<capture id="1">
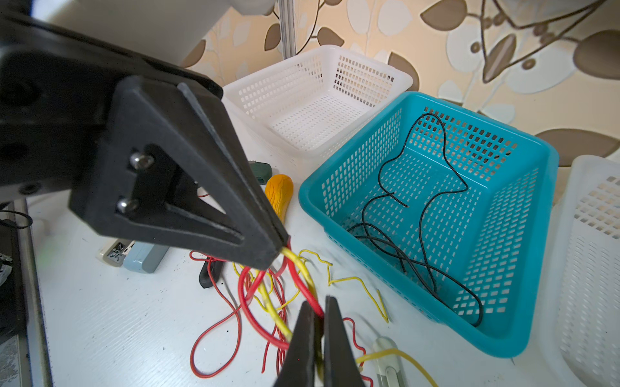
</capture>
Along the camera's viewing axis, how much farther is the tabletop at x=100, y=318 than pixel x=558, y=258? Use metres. Roughly 0.050 metres
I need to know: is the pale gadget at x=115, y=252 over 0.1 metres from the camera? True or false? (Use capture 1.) True
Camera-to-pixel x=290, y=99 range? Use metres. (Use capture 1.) Roughly 0.550 metres
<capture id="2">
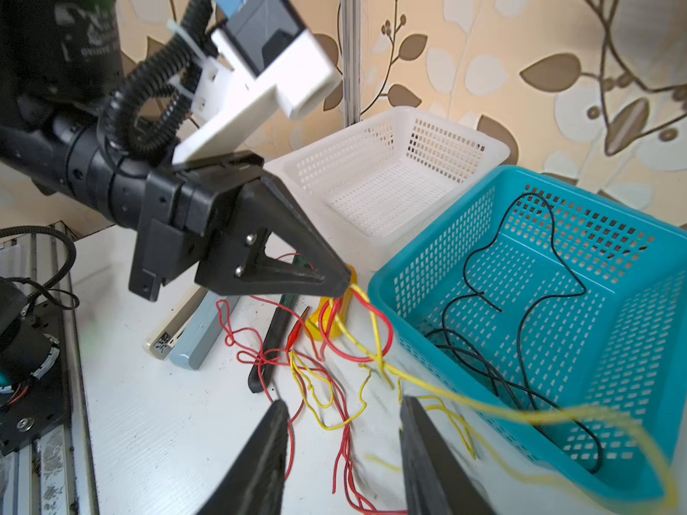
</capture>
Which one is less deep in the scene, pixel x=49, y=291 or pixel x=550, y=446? Pixel x=550, y=446
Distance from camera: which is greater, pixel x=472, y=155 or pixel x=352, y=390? Pixel x=472, y=155
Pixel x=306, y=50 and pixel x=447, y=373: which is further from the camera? Pixel x=447, y=373
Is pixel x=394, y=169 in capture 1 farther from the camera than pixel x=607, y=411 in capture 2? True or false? True
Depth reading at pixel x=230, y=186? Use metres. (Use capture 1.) Roughly 0.087 metres
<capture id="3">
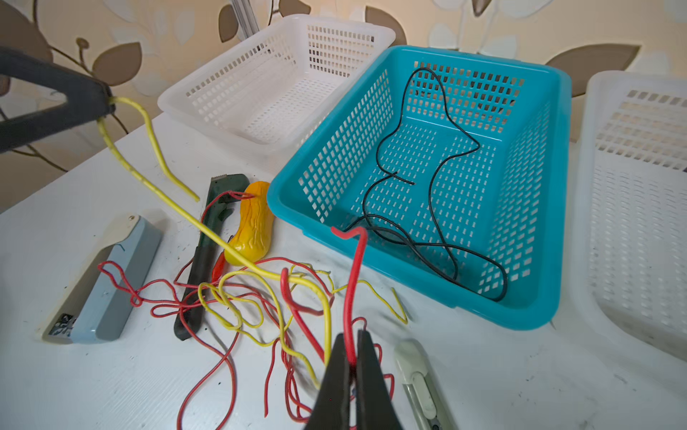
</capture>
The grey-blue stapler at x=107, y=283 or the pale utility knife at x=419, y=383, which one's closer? The pale utility knife
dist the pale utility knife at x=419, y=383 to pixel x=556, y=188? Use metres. Roughly 0.210 metres
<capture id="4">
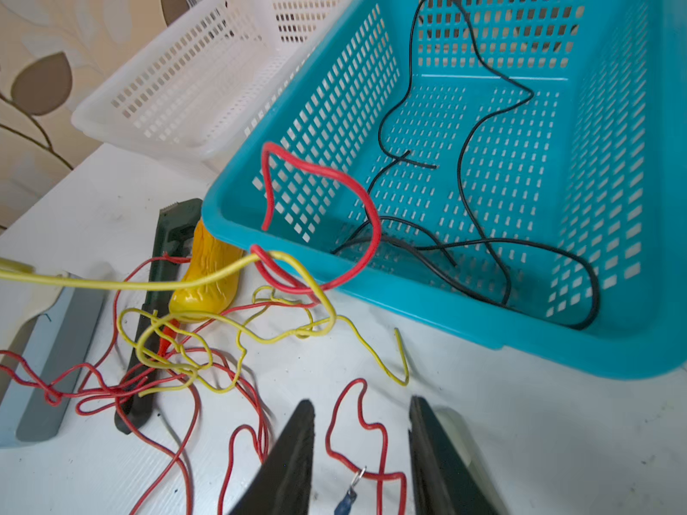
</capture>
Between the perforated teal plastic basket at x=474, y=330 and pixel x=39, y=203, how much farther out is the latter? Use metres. Roughly 0.370 metres
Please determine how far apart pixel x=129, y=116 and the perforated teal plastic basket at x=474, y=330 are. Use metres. Roughly 0.463 metres
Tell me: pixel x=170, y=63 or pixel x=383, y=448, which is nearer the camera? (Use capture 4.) Pixel x=383, y=448
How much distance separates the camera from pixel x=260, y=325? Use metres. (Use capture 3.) Roughly 0.277 metres
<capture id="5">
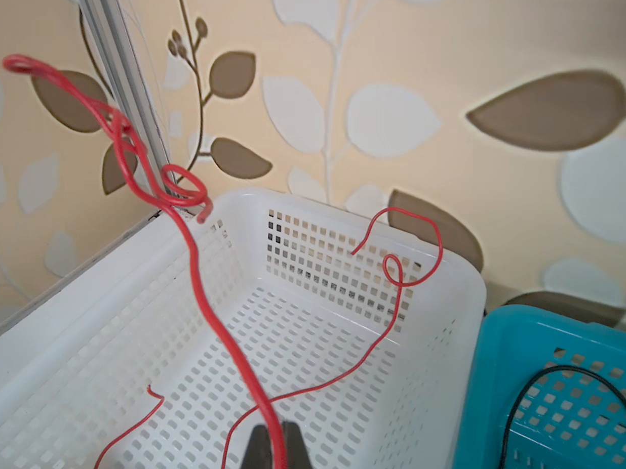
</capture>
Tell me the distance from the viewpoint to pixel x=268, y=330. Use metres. Roughly 0.361 metres
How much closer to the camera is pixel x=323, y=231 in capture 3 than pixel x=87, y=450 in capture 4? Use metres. 0.047 metres
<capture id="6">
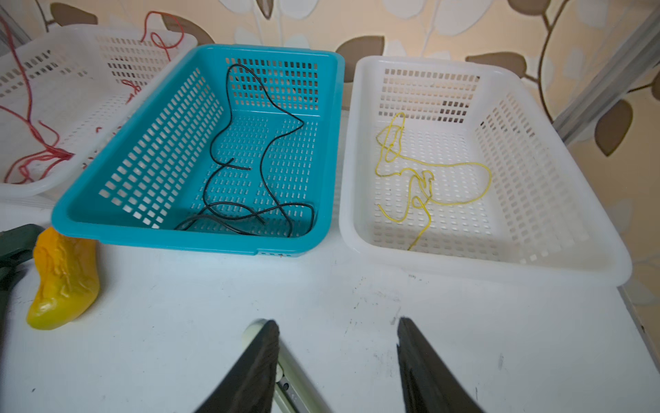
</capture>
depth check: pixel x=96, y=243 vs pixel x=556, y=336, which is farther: Pixel x=96, y=243
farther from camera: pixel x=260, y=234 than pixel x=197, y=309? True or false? True
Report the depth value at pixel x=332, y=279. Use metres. Roughly 0.291 metres
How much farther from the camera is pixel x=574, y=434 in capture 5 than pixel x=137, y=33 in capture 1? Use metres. 0.188 metres
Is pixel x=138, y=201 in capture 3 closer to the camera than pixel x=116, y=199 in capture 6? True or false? False
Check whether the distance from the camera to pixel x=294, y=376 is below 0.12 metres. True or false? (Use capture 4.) False
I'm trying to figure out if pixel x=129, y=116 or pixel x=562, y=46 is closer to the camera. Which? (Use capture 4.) Pixel x=562, y=46
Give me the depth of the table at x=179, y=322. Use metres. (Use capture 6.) Roughly 0.260 metres
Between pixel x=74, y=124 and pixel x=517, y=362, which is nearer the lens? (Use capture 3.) Pixel x=74, y=124
